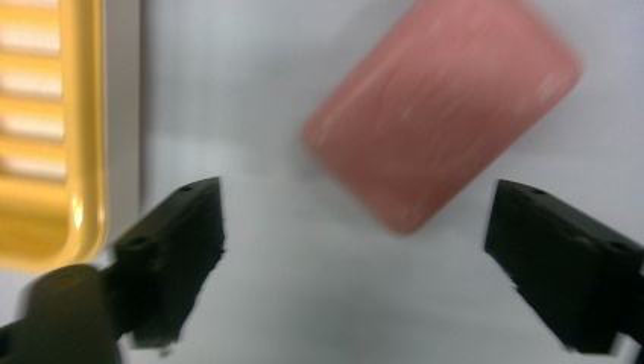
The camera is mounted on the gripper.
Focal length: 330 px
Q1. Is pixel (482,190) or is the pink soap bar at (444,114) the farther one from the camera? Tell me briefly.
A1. Pixel (482,190) is further away.

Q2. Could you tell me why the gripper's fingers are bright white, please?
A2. The gripper's fingers are actually black, not white.

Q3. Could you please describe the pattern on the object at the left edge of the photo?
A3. Parallel slats with gaps between

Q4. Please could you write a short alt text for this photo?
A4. Blurry gripper view of a pinkish-red block near a yellow slatted object

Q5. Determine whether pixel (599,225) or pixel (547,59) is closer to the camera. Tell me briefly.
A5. Pixel (599,225), it seems.

